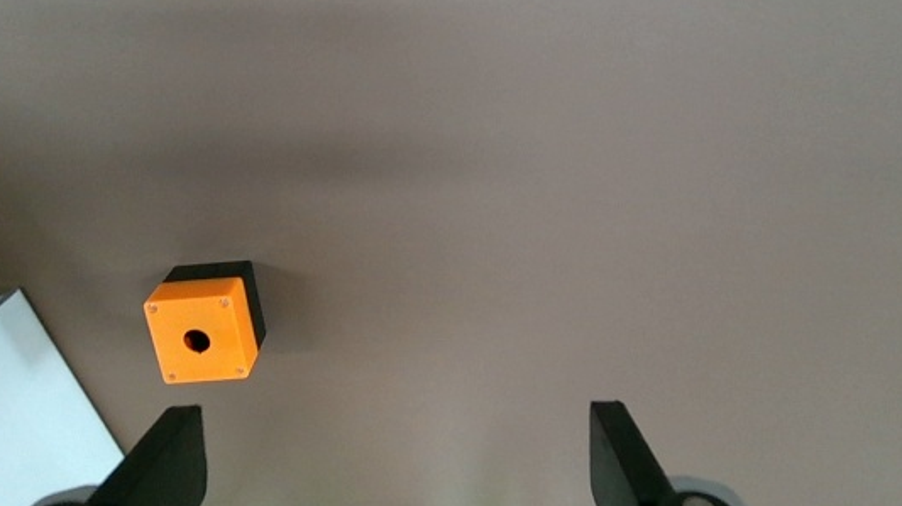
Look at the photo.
Input: How much more must the gripper move forward for its fingers to be level with the orange box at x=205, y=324?
Output: ~0.357 m
Input: How far do the fingertips need to slide left or right to match up with the orange box?
Output: 0.177 m left
